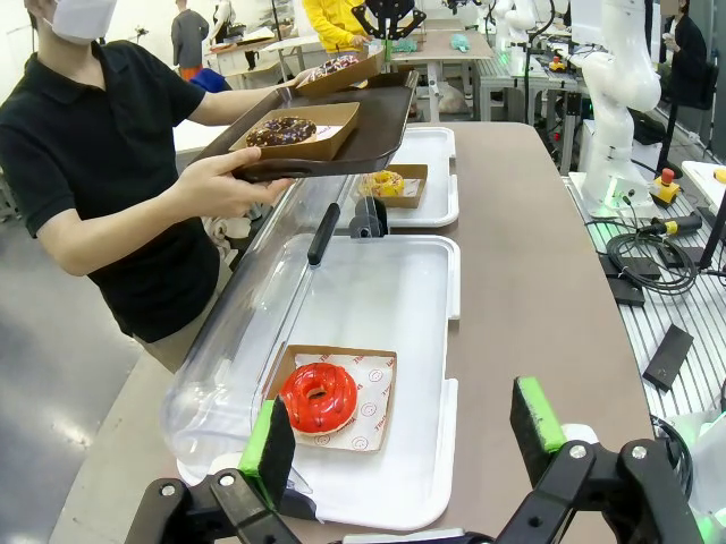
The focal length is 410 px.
From the lens, pixel (94, 297) is about 212.3 cm away.
The z-distance from the camera to pixel (51, 325) is 198.1 cm.
The estimated depth of the red donut at (318, 397) from the camera is 45.3 cm.
distance from the red donut at (318, 397) to pixel (94, 297) is roughly 228.9 cm
